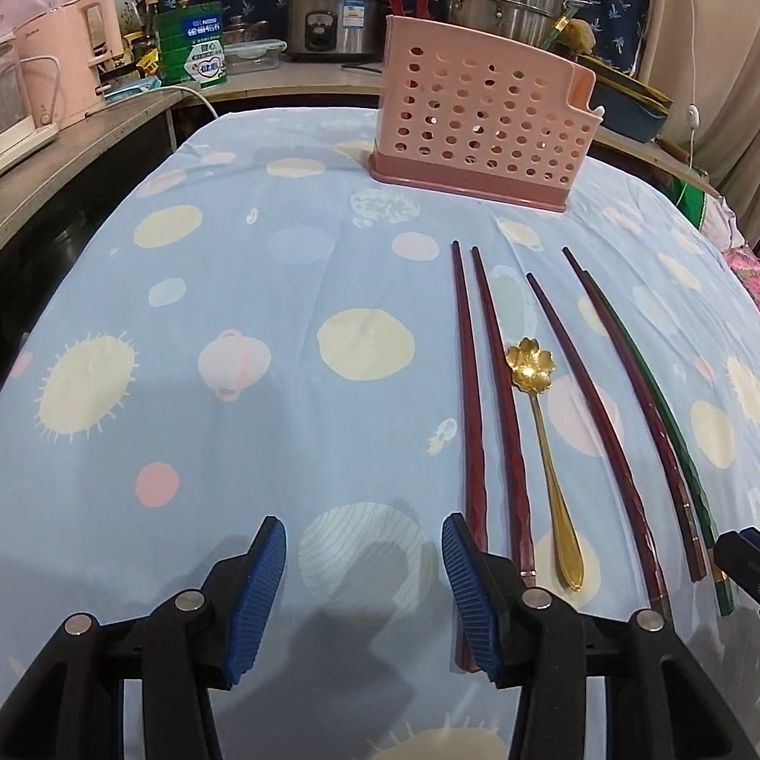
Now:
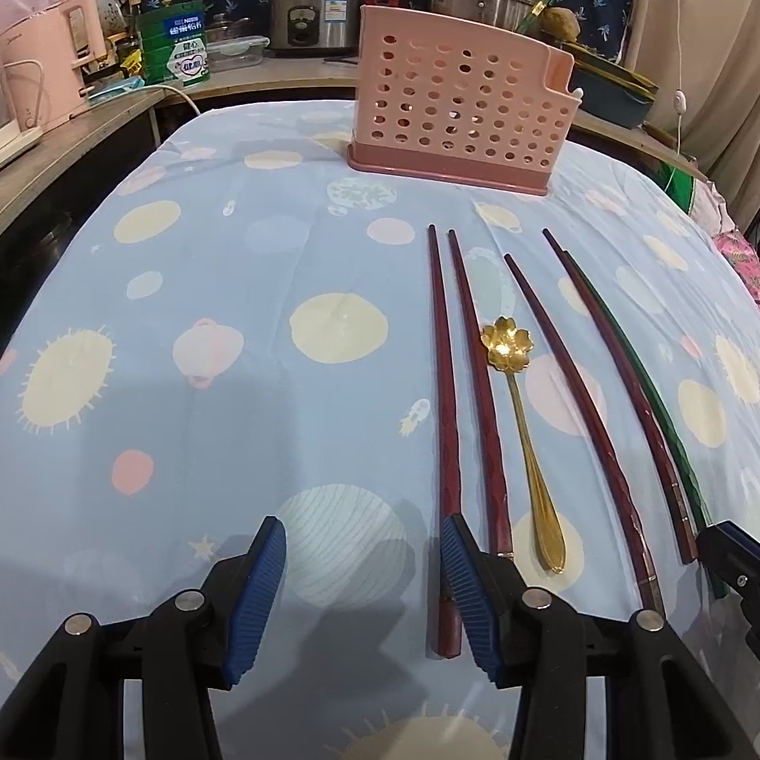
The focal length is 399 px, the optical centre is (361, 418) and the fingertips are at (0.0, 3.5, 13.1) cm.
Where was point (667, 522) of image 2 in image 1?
[678, 542]
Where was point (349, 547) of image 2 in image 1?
[377, 564]
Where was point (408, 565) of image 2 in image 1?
[436, 583]
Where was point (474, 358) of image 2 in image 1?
[499, 378]
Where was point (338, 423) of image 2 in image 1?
[367, 442]
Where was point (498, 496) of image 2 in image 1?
[522, 517]
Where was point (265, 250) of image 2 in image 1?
[290, 261]
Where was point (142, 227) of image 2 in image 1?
[163, 232]
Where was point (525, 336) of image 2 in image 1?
[547, 358]
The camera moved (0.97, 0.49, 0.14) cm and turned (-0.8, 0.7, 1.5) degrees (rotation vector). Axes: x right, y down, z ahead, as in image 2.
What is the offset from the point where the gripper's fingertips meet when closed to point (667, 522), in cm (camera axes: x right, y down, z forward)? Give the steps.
Same point in image 1: (678, 542)
Lens distortion: too large to triangulate
Estimated depth ≈ 14.3 cm
Right of the camera ≈ 14.4 cm
Down from the camera ≈ 4.9 cm
From the fingertips = (right, down, depth) − fingertips = (14.4, 4.9, 14.3) − (0.0, 3.5, 13.1) = (14.4, 1.4, 1.2) cm
Between the fingers? no
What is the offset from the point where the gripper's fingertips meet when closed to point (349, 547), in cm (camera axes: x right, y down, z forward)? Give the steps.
Same point in image 1: (377, 564)
Lens distortion: small
With the camera's turn undone = (377, 564) rotated by (0.8, -0.7, -1.5) degrees = (376, 557)
Shift in x = 376 − 349 = 27 px
Pixels from centre = 376 − 361 = 15 px
Depth = (focal length × move right − pixels from centre × move ahead) / shift = (399 × 0.97 − 15 × 0.14) / 27 = (387.03 − 2.1) / 27 = 384.93 / 27 = 14.3 cm
Right of the camera ≈ -0.4 cm
Down from the camera ≈ 4.8 cm
From the fingertips = (right, down, depth) − fingertips = (-0.4, 4.8, 14.3) − (0.0, 3.5, 13.1) = (-0.4, 1.3, 1.2) cm
Between the fingers? maybe
